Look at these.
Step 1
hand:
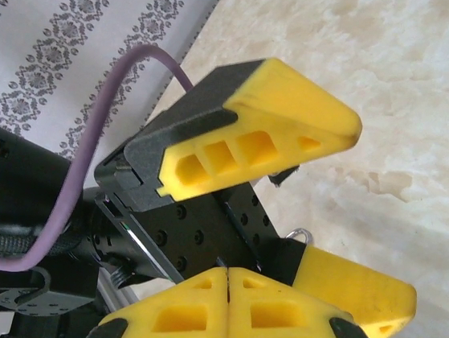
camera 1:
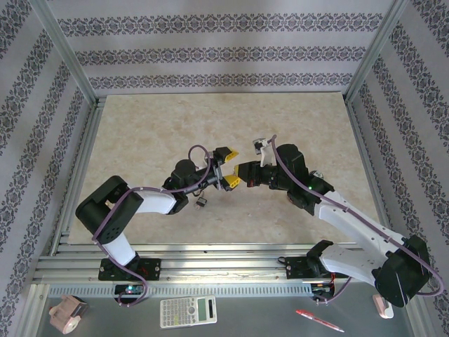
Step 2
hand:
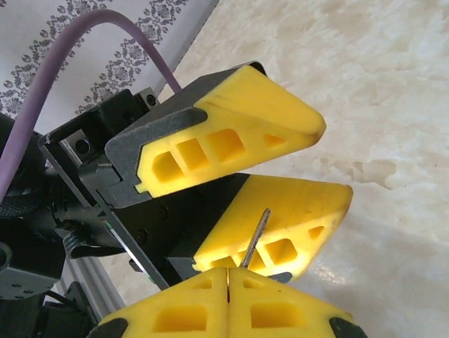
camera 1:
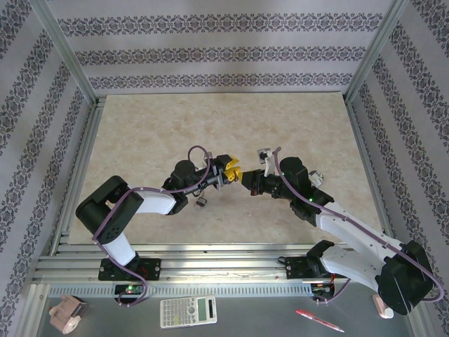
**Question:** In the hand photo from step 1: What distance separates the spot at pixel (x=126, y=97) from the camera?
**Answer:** Somewhere near 0.724m.

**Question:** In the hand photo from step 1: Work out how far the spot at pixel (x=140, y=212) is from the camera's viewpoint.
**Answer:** I'd estimate 0.121m.

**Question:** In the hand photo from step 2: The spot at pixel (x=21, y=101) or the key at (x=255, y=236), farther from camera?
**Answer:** The spot at pixel (x=21, y=101) sits farther back.

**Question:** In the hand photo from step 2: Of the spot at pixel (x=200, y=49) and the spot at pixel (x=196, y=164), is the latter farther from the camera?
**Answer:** No.

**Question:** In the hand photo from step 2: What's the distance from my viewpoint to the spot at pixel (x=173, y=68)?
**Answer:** Its depth is about 0.785m.

